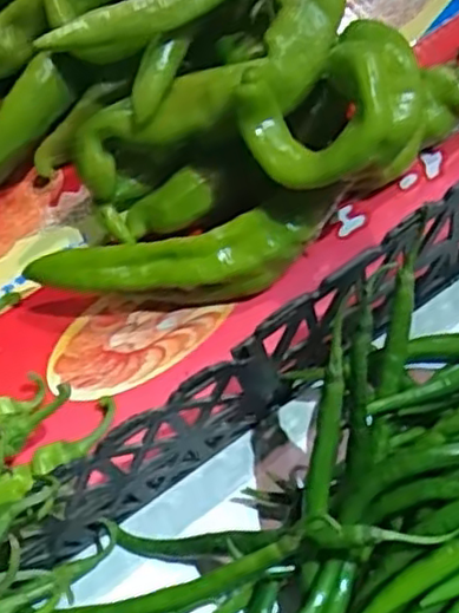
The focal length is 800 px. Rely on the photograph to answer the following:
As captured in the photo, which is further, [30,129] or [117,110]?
[30,129]

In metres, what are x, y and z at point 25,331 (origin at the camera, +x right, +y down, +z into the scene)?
(-0.141, 0.017, 0.547)

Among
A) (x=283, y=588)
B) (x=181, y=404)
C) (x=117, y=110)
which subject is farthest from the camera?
(x=117, y=110)

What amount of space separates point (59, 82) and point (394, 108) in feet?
0.847

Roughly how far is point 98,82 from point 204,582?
1.169 feet

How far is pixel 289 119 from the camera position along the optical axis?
1.689 feet

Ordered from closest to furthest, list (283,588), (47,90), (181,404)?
(181,404) < (283,588) < (47,90)

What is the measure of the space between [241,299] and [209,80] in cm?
14.0

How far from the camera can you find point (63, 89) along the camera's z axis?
1.884ft

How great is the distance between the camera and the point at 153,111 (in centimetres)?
50.8

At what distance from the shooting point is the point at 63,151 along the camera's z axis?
1.903ft

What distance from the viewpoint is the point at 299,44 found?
1.621 ft

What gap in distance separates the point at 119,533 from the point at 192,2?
31.7 centimetres

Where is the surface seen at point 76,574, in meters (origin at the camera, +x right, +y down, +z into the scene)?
(-0.085, 0.149, 0.442)

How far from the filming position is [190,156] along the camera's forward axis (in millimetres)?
525

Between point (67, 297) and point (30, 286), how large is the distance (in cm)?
3.0

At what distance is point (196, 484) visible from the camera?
0.471 meters

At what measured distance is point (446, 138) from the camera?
53.9 cm

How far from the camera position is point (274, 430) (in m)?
0.475

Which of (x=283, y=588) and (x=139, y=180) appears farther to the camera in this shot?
(x=139, y=180)

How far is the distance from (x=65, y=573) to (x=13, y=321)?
186 millimetres

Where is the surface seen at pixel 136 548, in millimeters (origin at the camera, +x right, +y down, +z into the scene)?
(-53, 138, 455)

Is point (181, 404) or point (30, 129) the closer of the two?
point (181, 404)
